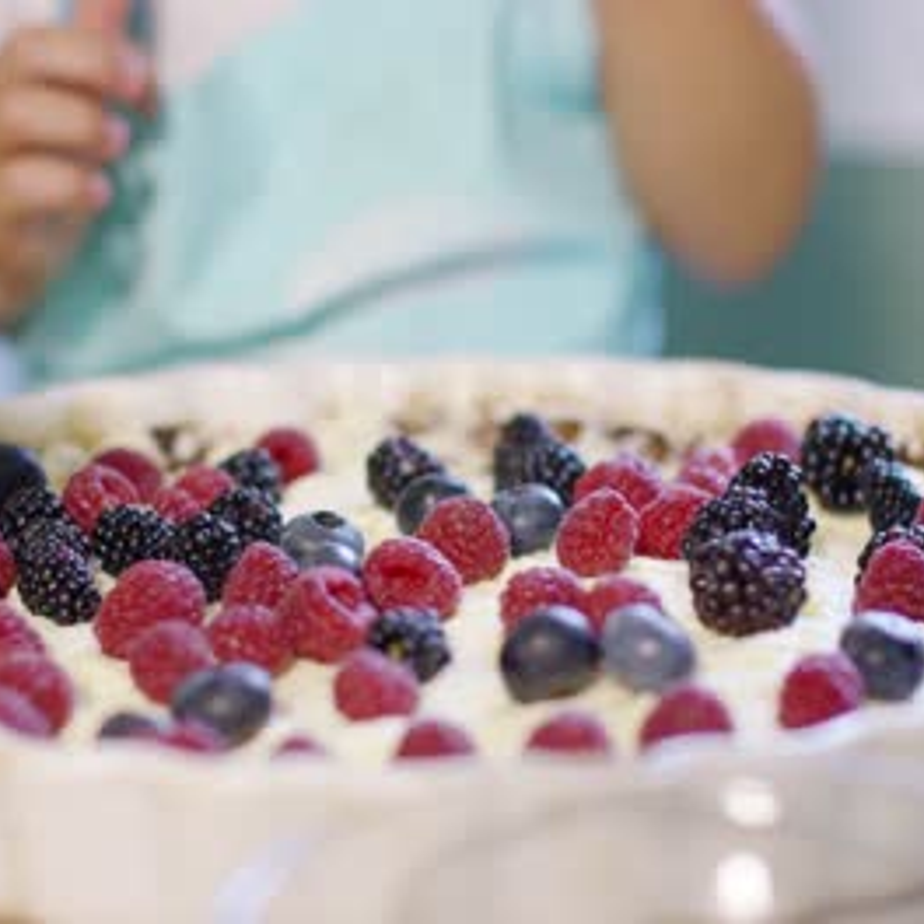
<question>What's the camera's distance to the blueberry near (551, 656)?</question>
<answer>Approx. 23.7 inches</answer>
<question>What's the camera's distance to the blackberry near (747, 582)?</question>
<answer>Approx. 25.0 inches</answer>
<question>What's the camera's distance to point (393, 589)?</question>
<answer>Approx. 26.0 inches</answer>
